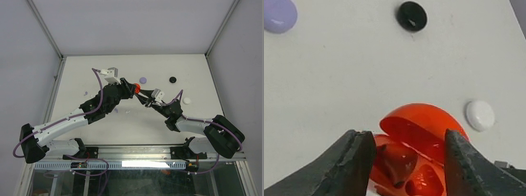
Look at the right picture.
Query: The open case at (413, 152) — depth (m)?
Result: 0.157m
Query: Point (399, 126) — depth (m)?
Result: 0.156m
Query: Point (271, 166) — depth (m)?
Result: 0.389m
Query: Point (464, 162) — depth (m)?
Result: 0.106m
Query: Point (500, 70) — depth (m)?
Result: 0.658m
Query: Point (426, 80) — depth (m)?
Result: 0.551m
